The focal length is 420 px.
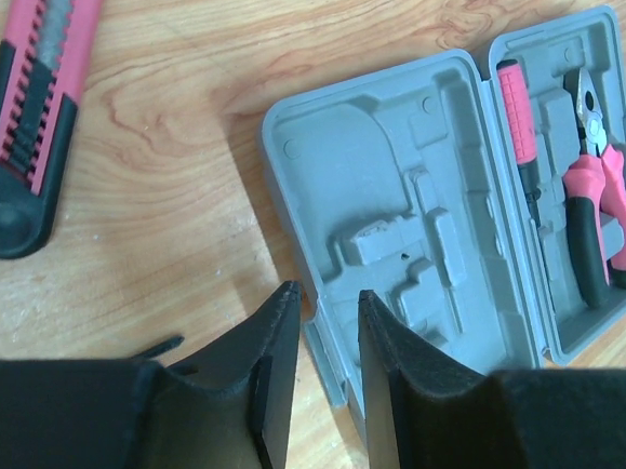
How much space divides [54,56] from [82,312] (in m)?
0.091

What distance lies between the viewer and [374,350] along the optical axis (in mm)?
89

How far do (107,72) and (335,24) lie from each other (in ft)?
0.340

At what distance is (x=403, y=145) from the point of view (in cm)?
21.5

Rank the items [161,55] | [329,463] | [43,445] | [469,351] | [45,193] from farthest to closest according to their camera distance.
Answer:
[469,351], [329,463], [161,55], [45,193], [43,445]

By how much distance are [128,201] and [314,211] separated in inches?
3.07

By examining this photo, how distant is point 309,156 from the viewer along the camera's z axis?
19.4 cm

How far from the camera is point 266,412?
77mm

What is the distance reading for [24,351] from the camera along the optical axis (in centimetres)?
15.5

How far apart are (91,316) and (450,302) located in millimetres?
177

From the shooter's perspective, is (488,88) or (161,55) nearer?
(161,55)

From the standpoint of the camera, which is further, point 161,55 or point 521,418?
point 161,55

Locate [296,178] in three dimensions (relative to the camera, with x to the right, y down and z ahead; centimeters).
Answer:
(-0.7, -2.5, 19.1)

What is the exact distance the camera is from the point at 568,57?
0.262 meters

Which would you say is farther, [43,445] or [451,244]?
[451,244]

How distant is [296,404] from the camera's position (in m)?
0.205

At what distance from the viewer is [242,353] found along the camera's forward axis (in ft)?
0.278

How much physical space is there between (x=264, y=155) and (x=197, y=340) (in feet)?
0.275

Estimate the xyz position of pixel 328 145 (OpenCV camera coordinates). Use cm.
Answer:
(0.7, -4.1, 19.8)

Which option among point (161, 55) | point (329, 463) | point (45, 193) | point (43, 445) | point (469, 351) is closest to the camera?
point (43, 445)

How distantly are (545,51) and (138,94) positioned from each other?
23.4 cm

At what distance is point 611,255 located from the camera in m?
0.278

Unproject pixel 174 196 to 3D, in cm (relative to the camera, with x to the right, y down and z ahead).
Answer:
(-5.6, -1.6, 17.4)
